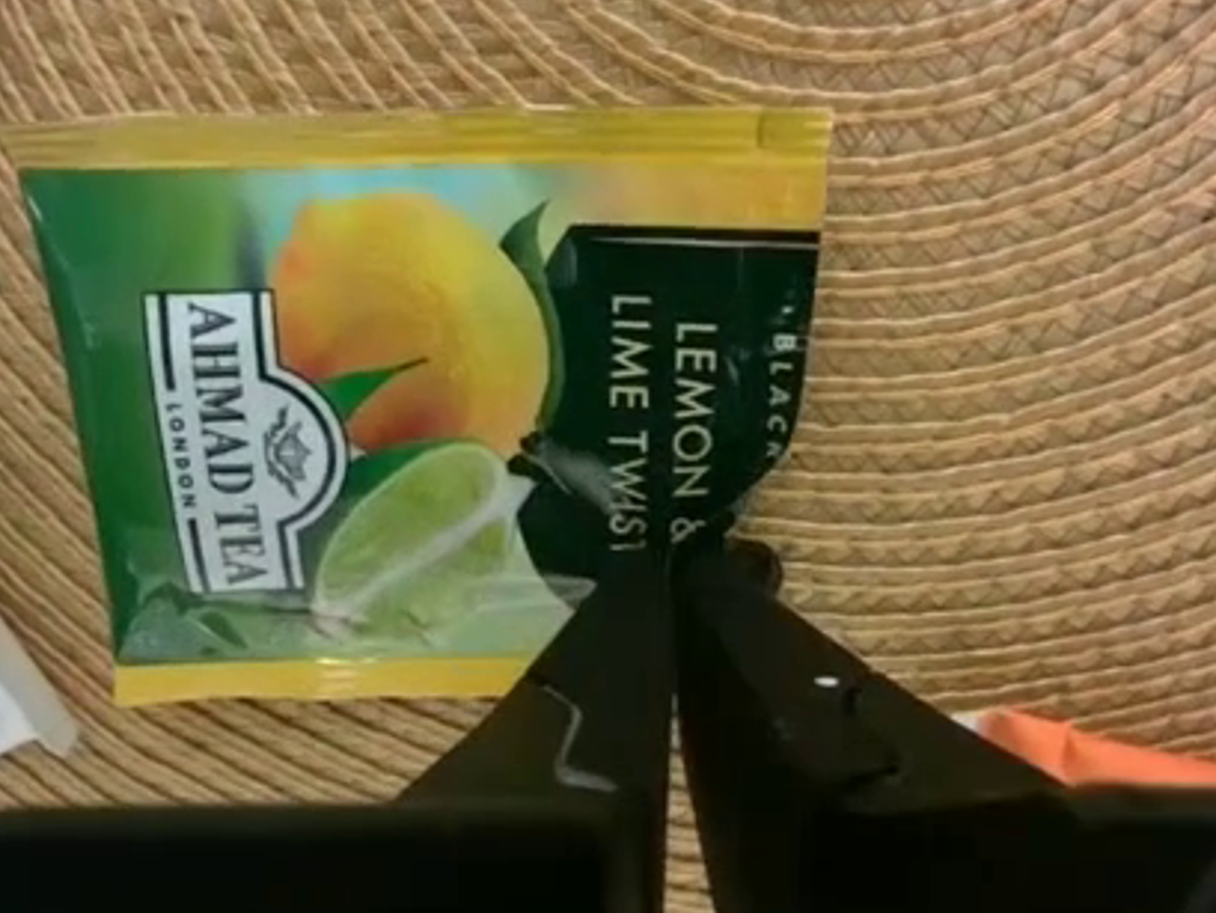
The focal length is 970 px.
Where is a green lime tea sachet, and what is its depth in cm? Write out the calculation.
Pixel: (432, 325)
Edges: (79, 412), (798, 393)
Size in the image = √((798 - 79)² + (412 - 393)²) = 719 px
Real size ≈ 7.8 cm
Distance from the camera = focal length · real size / size in the image = 970 · 7.8 / 719 = 10.5 cm
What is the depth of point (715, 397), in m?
0.102
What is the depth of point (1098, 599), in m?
0.105
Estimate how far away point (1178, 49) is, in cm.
9.0
